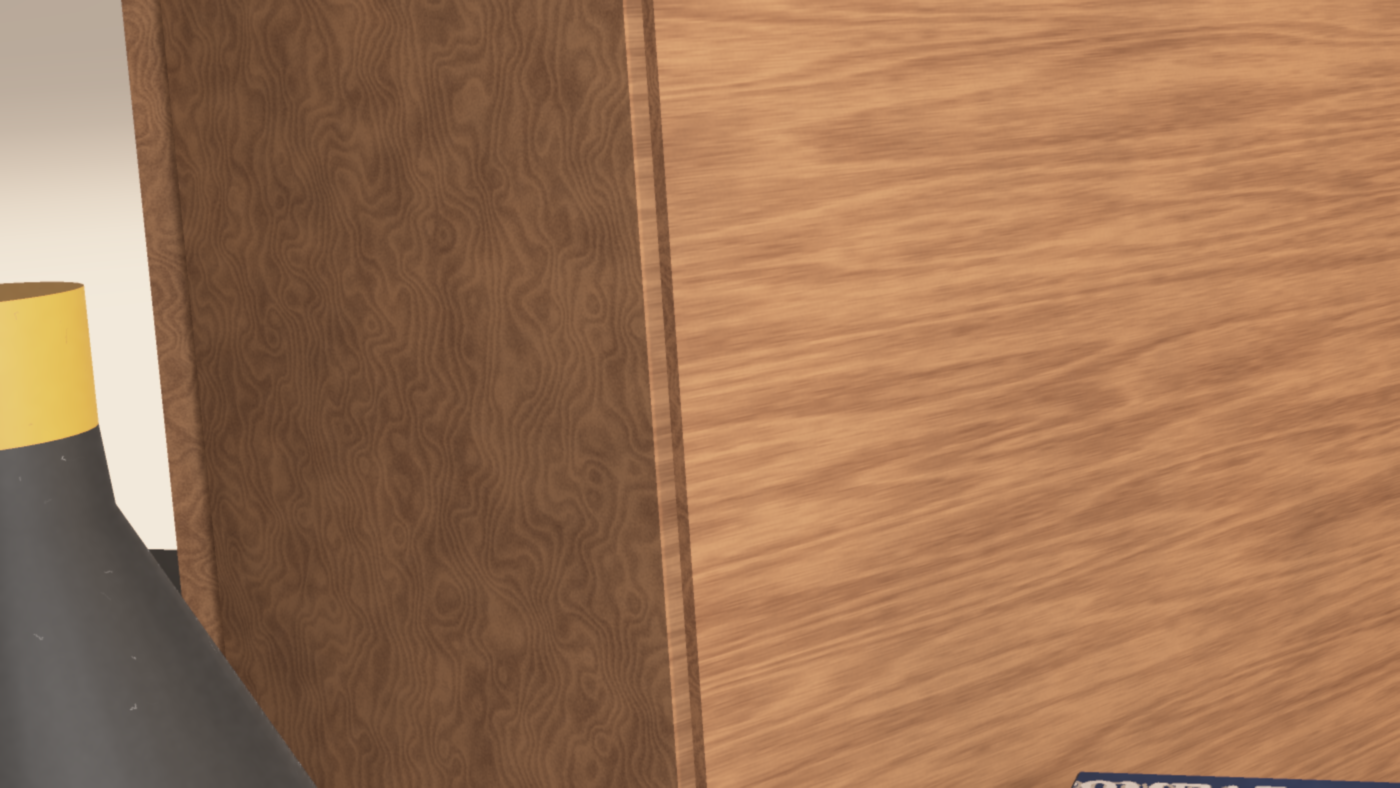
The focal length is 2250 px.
the surface at [795, 605] distance from lens (mm) = 480
measured depth of the surface at [1354, 730] (mm) = 637
the surface at [428, 717] z distance from camera (mm) = 529
viewer distance to the surface at [1042, 156] (mm) = 527
the surface at [1185, 324] camera depth (mm) = 570
depth at the surface at [358, 271] (mm) = 523
Euclidean distance the surface at [1185, 324] to the surface at [428, 717] (mm) = 213
